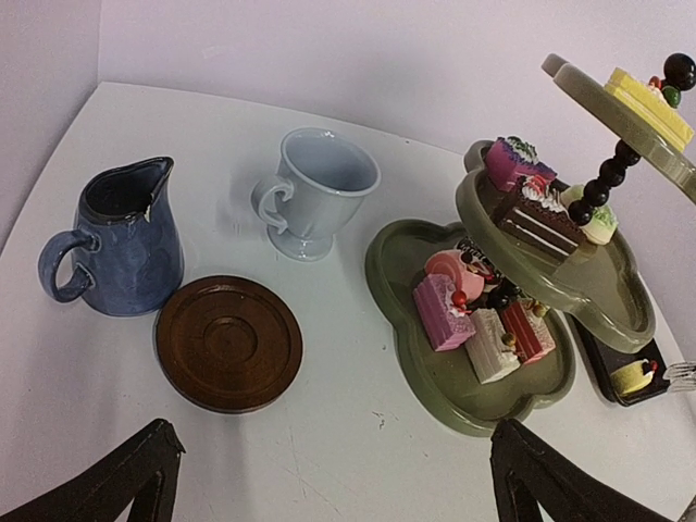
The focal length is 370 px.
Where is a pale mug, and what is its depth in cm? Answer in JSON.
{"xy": [315, 190], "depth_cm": 27.2}
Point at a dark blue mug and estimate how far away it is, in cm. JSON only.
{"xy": [114, 239], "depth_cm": 20.3}
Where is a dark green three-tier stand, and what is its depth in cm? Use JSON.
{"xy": [446, 383], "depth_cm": 30.6}
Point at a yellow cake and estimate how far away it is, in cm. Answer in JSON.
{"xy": [636, 375], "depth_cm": 36.6}
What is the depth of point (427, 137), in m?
0.611
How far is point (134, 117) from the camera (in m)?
0.389
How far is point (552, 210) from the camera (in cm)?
23.9
